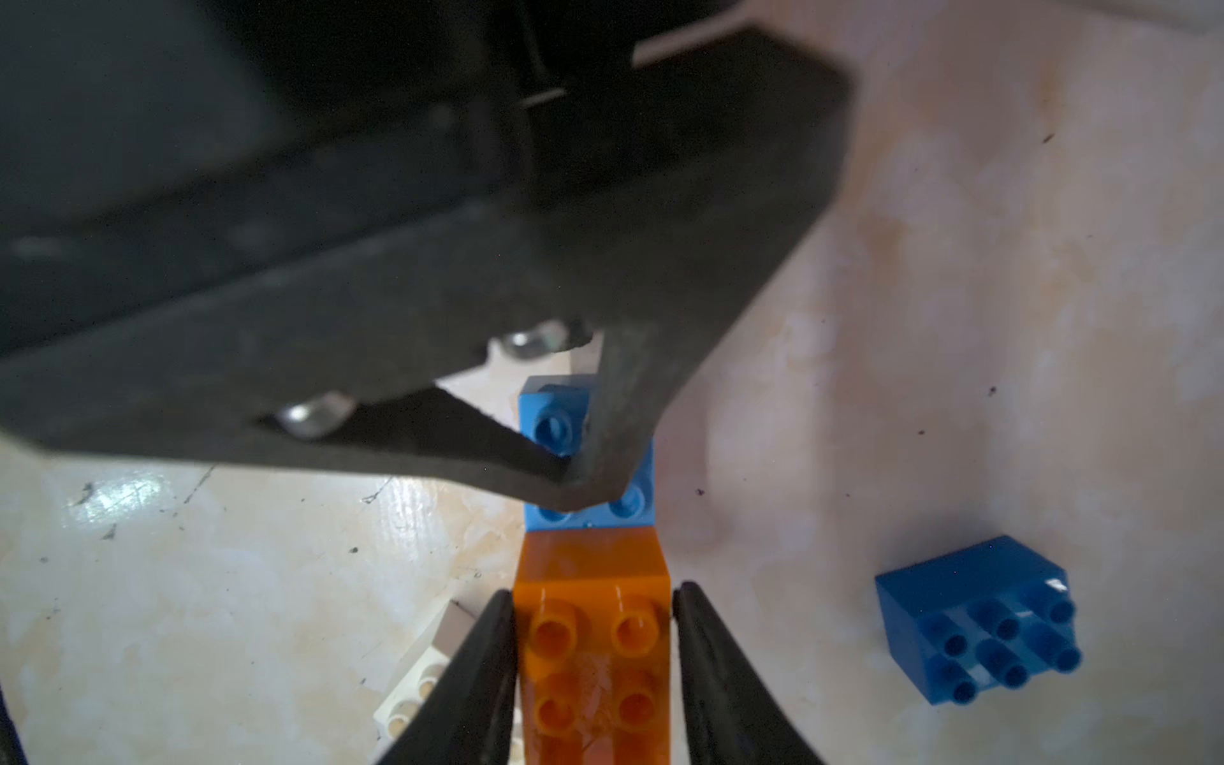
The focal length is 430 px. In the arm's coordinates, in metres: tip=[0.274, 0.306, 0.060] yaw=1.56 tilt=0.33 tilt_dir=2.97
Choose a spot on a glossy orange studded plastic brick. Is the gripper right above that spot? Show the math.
Glossy orange studded plastic brick: at (596, 669)
Going straight down, the gripper lands at: (600, 615)
Offset right in the picture ≈ -0.001 m
Offset up in the picture ≈ -0.006 m
Picture right, in the arm's axes = (cos(yaw), sin(yaw)) = (cos(1.56), sin(1.56)) = (0.011, 1.000)
Picture up, in the arm's axes = (-sin(yaw), cos(yaw)) = (-1.000, 0.011)
Move = offset right × picture right + offset up × picture up = -0.001 × (0.011, 1.000) + (-0.006) × (-1.000, 0.011) = (0.006, -0.001) m
Target = tip + move = (0.274, 0.306) + (0.006, -0.001) = (0.280, 0.305) m
Distance to move = √(0.006² + (-0.001)²) = 0.006 m
Lined up (within 0.02 m)? 0.006 < 0.02, so yes
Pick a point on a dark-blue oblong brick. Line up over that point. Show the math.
Dark-blue oblong brick: at (978, 612)
Going straight down, the gripper lands at: (600, 615)
Offset right in the picture ≈ 0.121 m
Offset up in the picture ≈ -0.025 m
Picture right, in the arm's axes = (cos(yaw), sin(yaw)) = (cos(1.56), sin(1.56)) = (0.011, 1.000)
Picture up, in the arm's axes = (-sin(yaw), cos(yaw)) = (-1.000, 0.011)
Move = offset right × picture right + offset up × picture up = 0.121 × (0.011, 1.000) + (-0.025) × (-1.000, 0.011) = (0.026, 0.121) m
Target = tip + move = (0.274, 0.306) + (0.026, 0.121) = (0.300, 0.427) m
Distance to move = √(0.026² + 0.121²) = 0.124 m
Lined up to begin with (within 0.02 m)? 0.124 ≥ 0.02, so no
